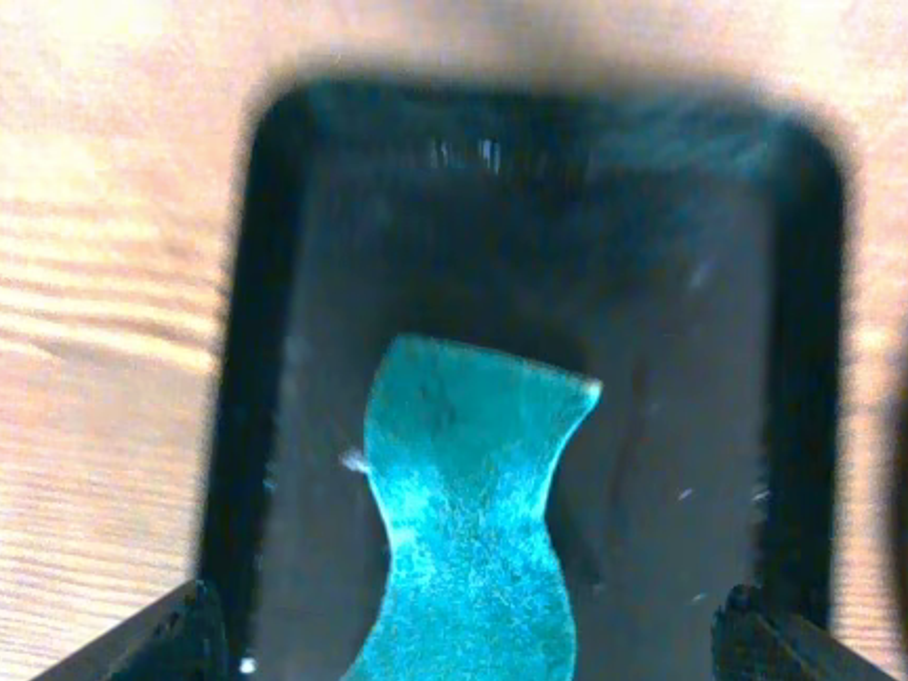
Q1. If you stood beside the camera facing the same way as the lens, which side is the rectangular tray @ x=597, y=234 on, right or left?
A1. Right.

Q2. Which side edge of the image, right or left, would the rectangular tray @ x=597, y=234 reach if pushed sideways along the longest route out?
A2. Left.

